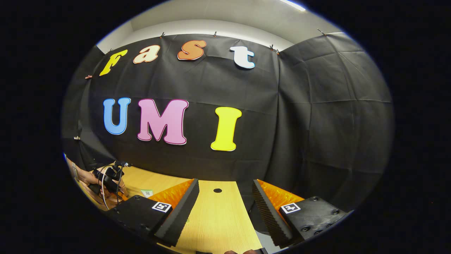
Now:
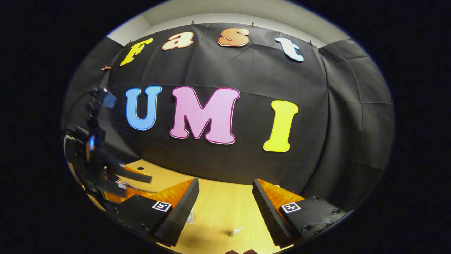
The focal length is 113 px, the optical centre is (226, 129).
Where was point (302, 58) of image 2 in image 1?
[253, 65]
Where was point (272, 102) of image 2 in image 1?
[216, 109]
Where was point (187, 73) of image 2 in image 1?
[150, 87]
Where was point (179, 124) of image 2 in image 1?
[144, 129]
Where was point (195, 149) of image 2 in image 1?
[157, 149]
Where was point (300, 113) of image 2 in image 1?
[243, 116]
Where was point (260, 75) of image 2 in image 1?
[207, 86]
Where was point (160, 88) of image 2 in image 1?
[129, 99]
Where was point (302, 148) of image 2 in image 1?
[249, 147]
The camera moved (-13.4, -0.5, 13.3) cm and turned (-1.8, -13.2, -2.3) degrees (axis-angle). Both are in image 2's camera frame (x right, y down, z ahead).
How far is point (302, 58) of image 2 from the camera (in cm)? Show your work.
Same point in image 1: (253, 65)
Lens distortion: too large to triangulate
Depth by eye ≈ 48.1 cm
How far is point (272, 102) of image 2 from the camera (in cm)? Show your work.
Same point in image 1: (216, 109)
Lens distortion: too large to triangulate
Depth by eye ≈ 52.7 cm
